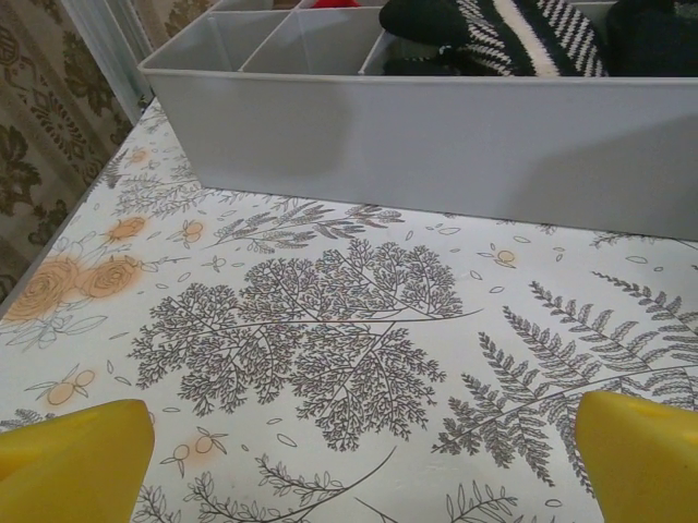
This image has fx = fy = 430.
Question: distance camera pixel (441, 448)
Answer in mm.
Answer: roughly 154 millimetres

Question: distance camera pixel (319, 50)
Answer in mm.
Answer: roughly 250 millimetres

Question: distance camera pixel (542, 308)
Answer in mm.
Answer: roughly 187 millimetres

Question: distance camera pixel (538, 231)
Answer in mm.
Answer: roughly 217 millimetres

